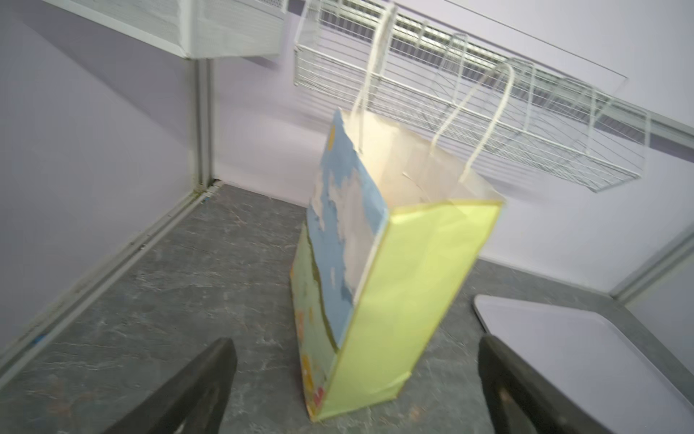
Along the camera's viewing axis, the surface at [478, 23] is forty-three centimetres out.
A straight line from the surface at [326, 203] to the surface at [478, 23] would be forty-three centimetres long.
The depth at the surface at [273, 182] is sixty centimetres.
Comparing how far the surface at [114, 196] and the surface at [326, 203] are from the camera, the nearer is the surface at [326, 203].
Along the camera's viewing axis, the surface at [161, 323] is thirty centimetres out.
From the lens, the surface at [119, 379] is about twenty-five centimetres away.
In this image, the depth of the surface at [138, 82] is roughly thirty-seven centimetres.
